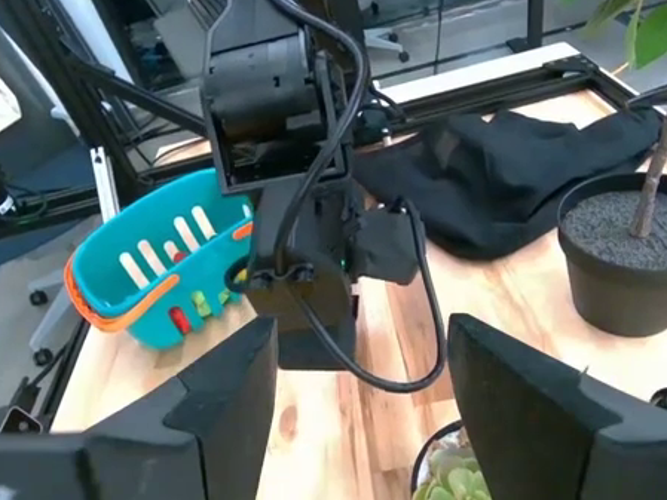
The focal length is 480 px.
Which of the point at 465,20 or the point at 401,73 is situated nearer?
the point at 401,73

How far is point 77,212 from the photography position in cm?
80.6

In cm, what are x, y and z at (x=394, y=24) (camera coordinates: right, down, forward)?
(44.7, -166.3, 354.8)

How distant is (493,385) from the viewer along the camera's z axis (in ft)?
0.271

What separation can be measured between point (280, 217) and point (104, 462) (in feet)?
0.721

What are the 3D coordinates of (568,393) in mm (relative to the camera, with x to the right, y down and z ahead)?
(33, 20, 68)

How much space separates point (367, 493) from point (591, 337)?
0.233m

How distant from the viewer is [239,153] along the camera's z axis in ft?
0.940

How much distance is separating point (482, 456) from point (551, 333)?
383 mm

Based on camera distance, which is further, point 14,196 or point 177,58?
point 177,58

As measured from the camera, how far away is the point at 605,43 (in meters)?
2.643

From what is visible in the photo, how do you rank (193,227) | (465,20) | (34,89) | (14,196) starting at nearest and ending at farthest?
1. (193,227)
2. (14,196)
3. (34,89)
4. (465,20)

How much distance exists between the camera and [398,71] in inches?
119.43

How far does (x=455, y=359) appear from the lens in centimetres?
10.0

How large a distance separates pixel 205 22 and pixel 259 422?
140.0 cm

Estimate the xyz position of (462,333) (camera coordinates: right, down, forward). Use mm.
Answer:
(26, 17, 96)

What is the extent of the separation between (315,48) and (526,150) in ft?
1.319

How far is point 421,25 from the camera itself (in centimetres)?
350.0

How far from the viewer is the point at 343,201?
0.297 m

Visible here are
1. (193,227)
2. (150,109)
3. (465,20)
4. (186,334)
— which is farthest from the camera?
(465,20)

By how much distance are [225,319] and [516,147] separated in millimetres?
398

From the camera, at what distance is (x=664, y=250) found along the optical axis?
36.4 centimetres

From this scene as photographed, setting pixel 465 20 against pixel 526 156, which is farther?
pixel 465 20
